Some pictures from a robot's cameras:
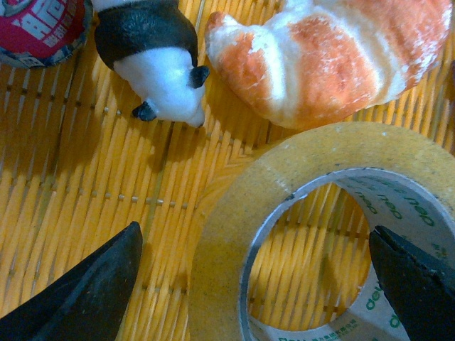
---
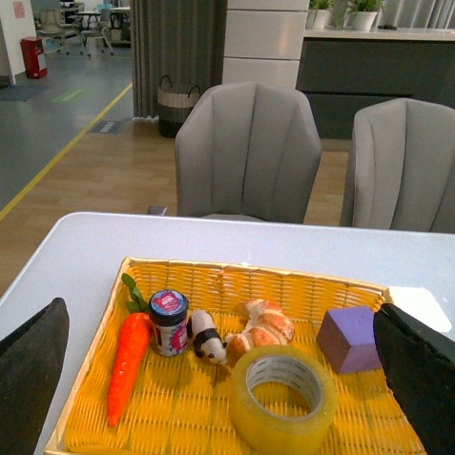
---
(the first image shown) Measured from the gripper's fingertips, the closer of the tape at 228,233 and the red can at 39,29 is the tape.
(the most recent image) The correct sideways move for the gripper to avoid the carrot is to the right.
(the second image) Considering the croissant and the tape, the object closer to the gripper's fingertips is the tape.
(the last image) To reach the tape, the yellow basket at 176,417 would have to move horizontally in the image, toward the right.
